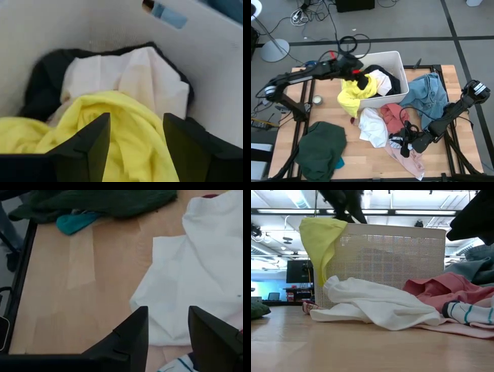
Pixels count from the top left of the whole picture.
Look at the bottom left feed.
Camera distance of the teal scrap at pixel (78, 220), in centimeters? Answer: 37.6 cm
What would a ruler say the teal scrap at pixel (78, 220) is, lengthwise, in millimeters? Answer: 75 mm
